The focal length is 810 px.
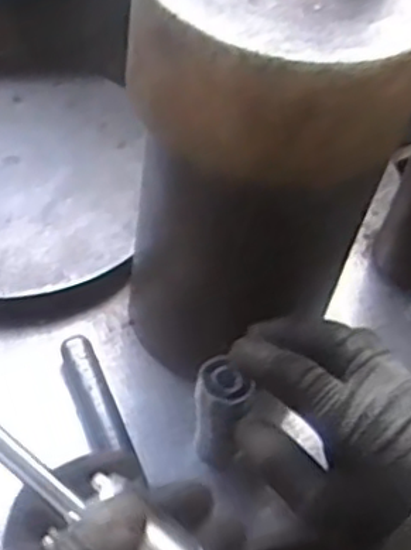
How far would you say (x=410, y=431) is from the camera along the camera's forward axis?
386 mm

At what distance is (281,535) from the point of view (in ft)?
1.505

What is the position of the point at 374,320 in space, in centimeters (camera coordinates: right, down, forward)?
(11.9, 3.3, 58.4)

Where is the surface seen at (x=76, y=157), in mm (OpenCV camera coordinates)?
(-99, -90, 617)

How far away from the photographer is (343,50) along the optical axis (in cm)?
34.0

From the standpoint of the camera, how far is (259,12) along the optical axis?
1.161 feet

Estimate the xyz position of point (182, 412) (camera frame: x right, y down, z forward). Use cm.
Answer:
(-1.5, 8.8, 51.6)

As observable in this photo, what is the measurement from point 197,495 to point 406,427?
10.8cm

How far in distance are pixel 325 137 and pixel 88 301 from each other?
0.799ft

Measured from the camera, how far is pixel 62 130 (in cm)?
63.4

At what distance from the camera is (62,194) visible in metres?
0.590

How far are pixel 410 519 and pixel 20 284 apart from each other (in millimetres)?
284

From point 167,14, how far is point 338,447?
21.2cm

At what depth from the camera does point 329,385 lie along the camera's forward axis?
399mm

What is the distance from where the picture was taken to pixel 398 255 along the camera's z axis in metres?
0.587

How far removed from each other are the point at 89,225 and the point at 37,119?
120mm

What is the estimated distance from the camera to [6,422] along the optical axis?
488 millimetres
